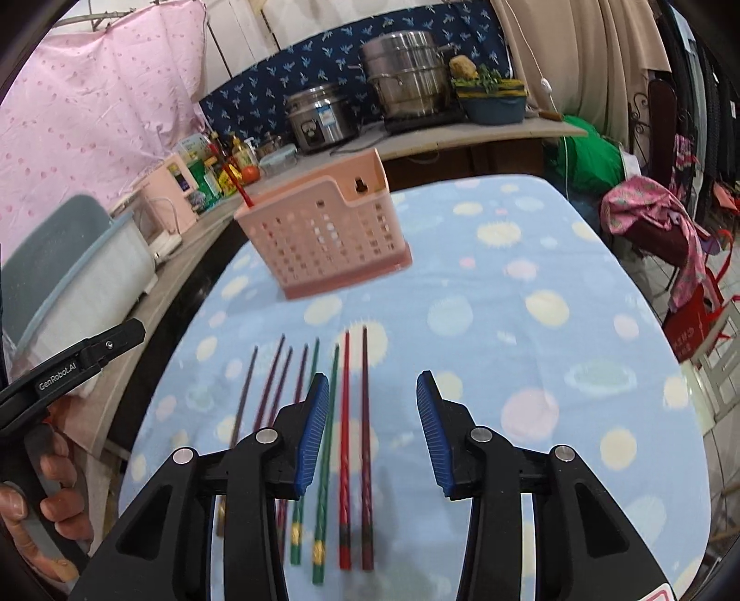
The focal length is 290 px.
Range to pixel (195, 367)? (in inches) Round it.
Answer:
14 in.
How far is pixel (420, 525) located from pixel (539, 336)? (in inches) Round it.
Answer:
8 in.
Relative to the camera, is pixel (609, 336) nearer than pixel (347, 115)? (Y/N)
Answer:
Y.
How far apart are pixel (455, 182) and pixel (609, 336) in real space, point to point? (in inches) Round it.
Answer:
16 in.
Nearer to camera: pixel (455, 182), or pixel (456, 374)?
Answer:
Pixel (456, 374).
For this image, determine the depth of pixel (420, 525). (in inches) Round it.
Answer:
6 in.
